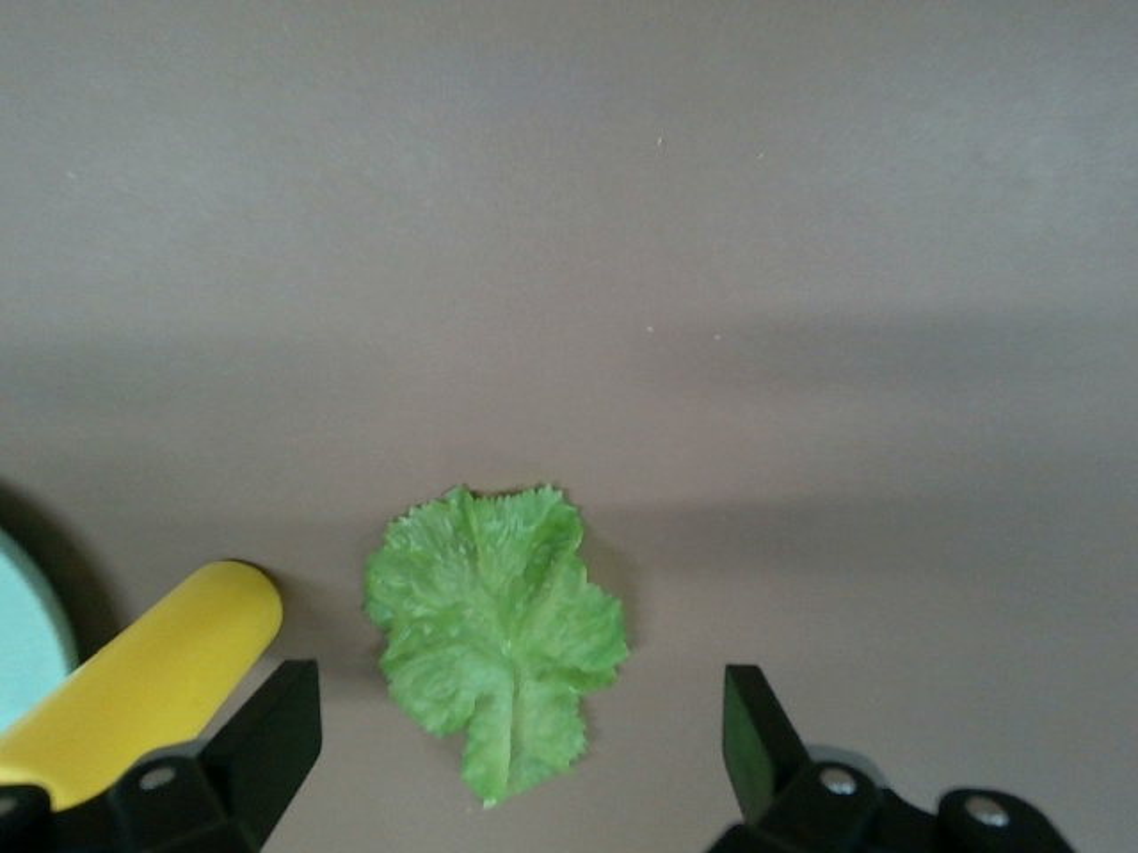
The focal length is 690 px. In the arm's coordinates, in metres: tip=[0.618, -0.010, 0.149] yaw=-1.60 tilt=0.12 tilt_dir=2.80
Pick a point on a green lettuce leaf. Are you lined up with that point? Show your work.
Green lettuce leaf: at (491, 617)
Going straight down, the gripper lands at: (556, 493)
Offset right in the picture ~ -0.030 m
Offset up in the picture ~ -0.055 m
Picture right, in the arm's axes = (cos(yaw), sin(yaw)) = (cos(-1.60), sin(-1.60)) = (-0.029, -1.000)
Picture up, in the arm's axes = (-sin(yaw), cos(yaw)) = (1.000, -0.029)
Move = offset right * picture right + offset up * picture up = -0.030 * (-0.029, -1.000) + (-0.055) * (1.000, -0.029) = (-0.054, 0.032) m
New position = tip + move = (0.618, -0.010) + (-0.054, 0.032) = (0.564, 0.022) m
Length of the move = sqrt((-0.054)**2 + 0.032**2) = 0.063 m
Lined up (within 0.02 m)? 0.063 >= 0.02, so no
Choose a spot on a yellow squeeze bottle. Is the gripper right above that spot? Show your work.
Yellow squeeze bottle: at (152, 688)
Going straight down, the gripper lands at: (556, 493)
Offset right in the picture ~ -0.138 m
Offset up in the picture ~ -0.044 m
Picture right, in the arm's axes = (cos(yaw), sin(yaw)) = (cos(-1.60), sin(-1.60)) = (-0.029, -1.000)
Picture up, in the arm's axes = (-sin(yaw), cos(yaw)) = (1.000, -0.029)
Move = offset right * picture right + offset up * picture up = -0.138 * (-0.029, -1.000) + (-0.044) * (1.000, -0.029) = (-0.040, 0.139) m
New position = tip + move = (0.618, -0.010) + (-0.040, 0.139) = (0.578, 0.129) m
Length of the move = sqrt((-0.040)**2 + 0.139**2) = 0.145 m
Lined up (within 0.02 m)? 0.145 >= 0.02, so no
